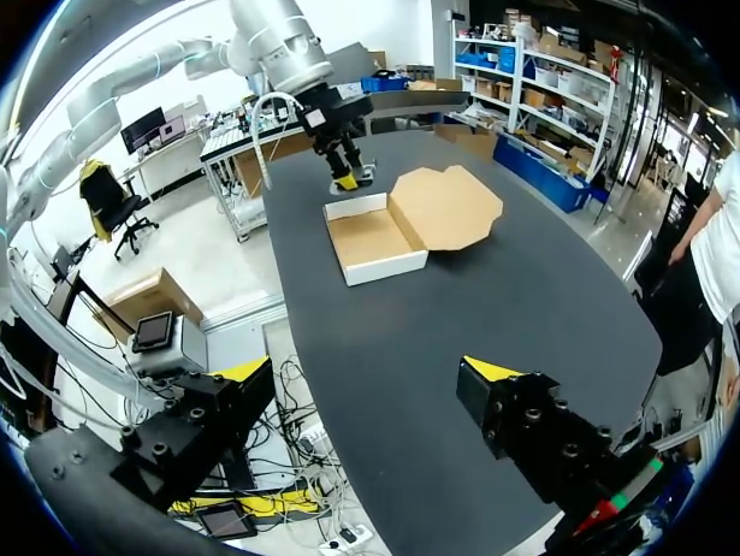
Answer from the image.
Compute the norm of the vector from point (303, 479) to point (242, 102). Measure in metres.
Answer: ~2.807 m
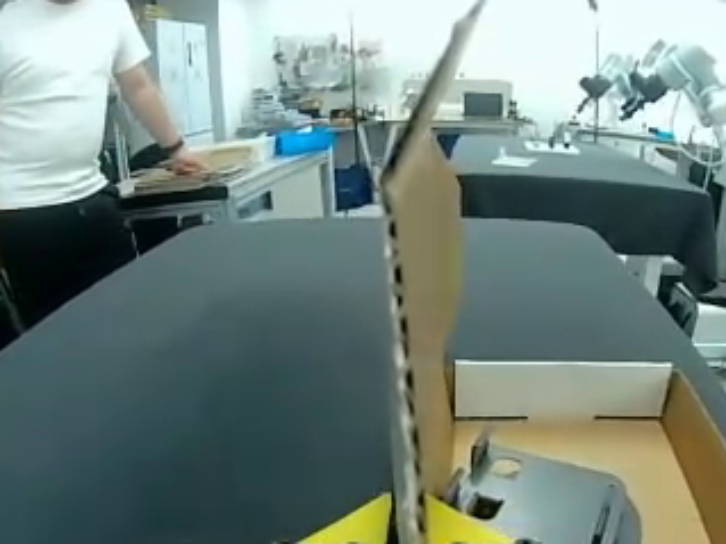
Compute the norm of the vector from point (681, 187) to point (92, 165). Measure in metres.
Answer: ~1.565 m
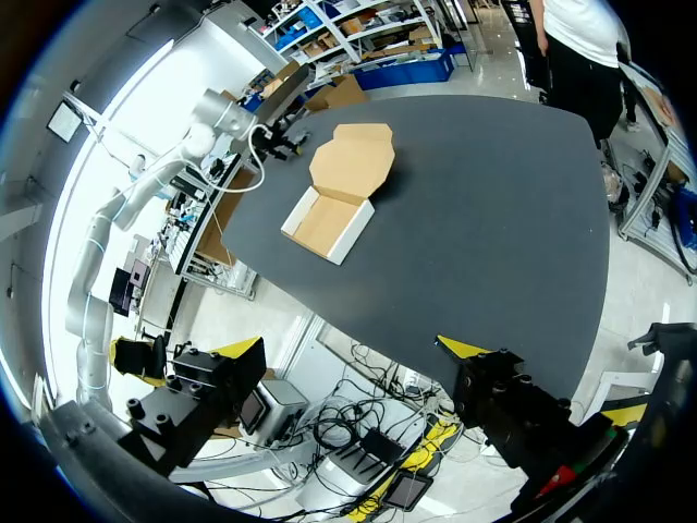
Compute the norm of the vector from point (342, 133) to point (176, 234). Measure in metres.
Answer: ~1.825 m
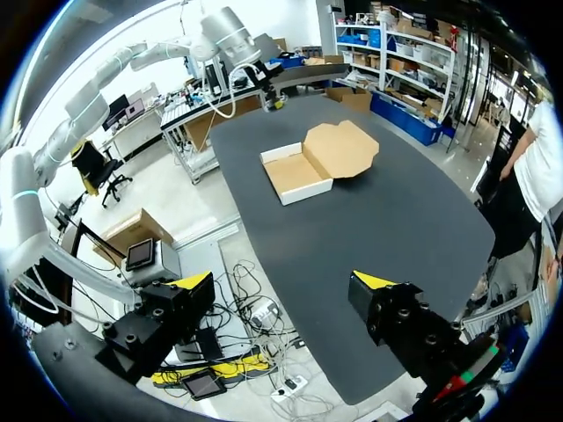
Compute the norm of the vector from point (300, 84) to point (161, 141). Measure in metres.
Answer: ~2.708 m
